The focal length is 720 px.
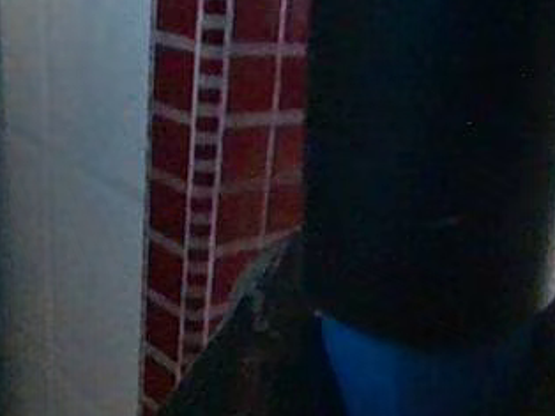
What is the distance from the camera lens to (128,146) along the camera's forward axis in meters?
0.578

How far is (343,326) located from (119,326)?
0.604m

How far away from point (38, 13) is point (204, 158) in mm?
267

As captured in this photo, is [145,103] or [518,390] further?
[145,103]

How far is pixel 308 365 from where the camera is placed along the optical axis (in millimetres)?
66

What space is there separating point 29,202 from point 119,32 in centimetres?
26.6

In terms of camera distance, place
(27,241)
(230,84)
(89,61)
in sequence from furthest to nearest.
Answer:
(27,241), (89,61), (230,84)

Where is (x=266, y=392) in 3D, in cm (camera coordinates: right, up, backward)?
(-0.1, -1.6, -6.3)

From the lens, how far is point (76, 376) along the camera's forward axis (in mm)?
736

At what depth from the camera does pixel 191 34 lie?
482 millimetres

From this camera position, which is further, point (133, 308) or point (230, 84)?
point (133, 308)

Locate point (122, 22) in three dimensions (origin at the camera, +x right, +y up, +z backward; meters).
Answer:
(-0.114, 0.138, -0.553)

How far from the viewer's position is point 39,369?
81.5cm

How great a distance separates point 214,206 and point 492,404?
46.1cm

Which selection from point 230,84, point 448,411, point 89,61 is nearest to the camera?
point 448,411

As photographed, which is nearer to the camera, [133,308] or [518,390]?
[518,390]

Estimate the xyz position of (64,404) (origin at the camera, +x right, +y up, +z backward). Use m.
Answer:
(-0.222, -0.208, -0.776)

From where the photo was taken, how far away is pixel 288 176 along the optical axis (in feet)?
1.846

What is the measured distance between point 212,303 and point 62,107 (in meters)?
0.240

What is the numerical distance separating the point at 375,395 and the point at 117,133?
54.6cm

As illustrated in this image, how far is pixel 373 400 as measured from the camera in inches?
2.51

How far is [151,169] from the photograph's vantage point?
1.789ft

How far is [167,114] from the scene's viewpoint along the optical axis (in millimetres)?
518
